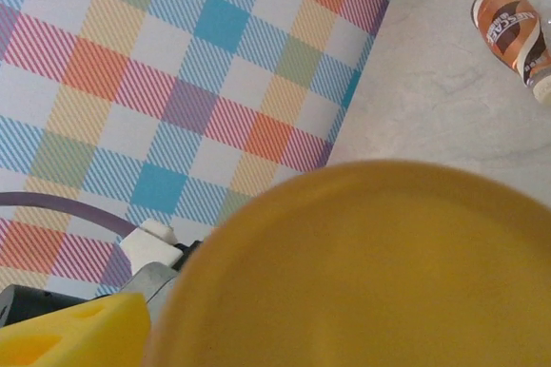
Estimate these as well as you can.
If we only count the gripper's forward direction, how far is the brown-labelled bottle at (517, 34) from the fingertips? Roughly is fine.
36 centimetres
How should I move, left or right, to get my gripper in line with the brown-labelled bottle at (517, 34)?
right
